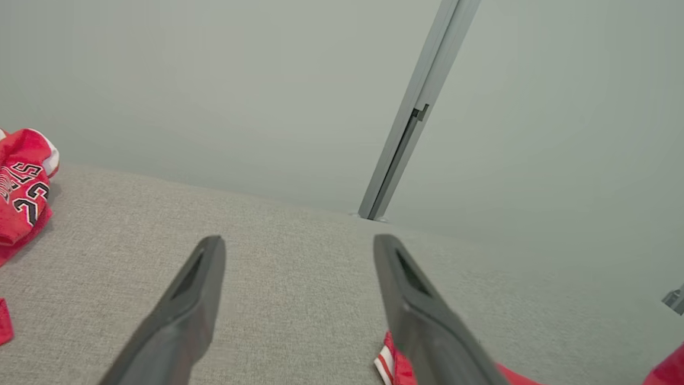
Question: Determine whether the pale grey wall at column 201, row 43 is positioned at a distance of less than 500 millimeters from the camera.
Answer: No.

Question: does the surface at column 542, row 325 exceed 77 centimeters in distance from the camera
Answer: No.

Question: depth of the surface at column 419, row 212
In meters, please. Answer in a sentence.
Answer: The surface at column 419, row 212 appears at a camera distance of 0.882 meters.

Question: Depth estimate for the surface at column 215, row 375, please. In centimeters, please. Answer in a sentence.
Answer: The range from the camera to the surface at column 215, row 375 is 22.5 centimeters.

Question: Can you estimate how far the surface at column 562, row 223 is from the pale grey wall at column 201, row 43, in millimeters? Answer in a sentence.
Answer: In the real scene, the pale grey wall at column 201, row 43 and the surface at column 562, row 223 are separated by 905 millimeters, point to point.

